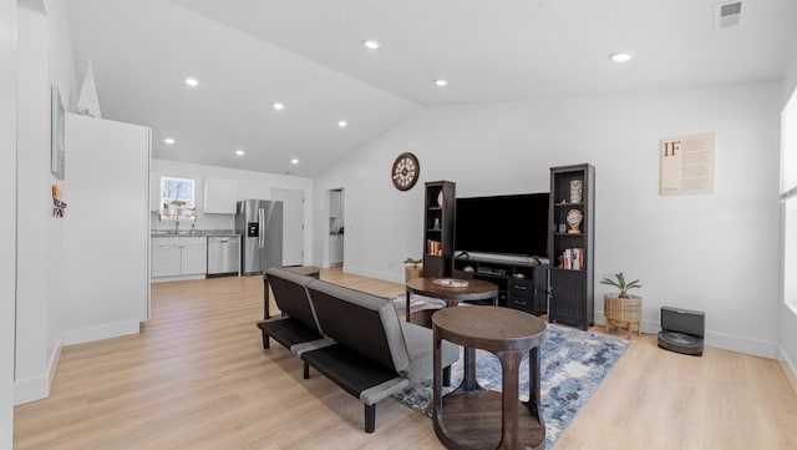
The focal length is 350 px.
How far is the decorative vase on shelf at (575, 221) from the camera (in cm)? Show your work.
Edges: (574, 208), (574, 234)
Real span ≈ 29.3 cm
Span in the image = 234 - 208 = 26 px
Distance = focal length * real span / span in the image = 350 * 29.3 / 26 = 394.4 cm
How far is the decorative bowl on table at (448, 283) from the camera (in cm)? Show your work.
Edges: (433, 282), (469, 284)
Real span ≈ 37.3 cm
Span in the image = sqrt((469 - 433)^2 + (284 - 282)^2) = 36 px
Distance = focal length * real span / span in the image = 350 * 37.3 / 36 = 362.6 cm
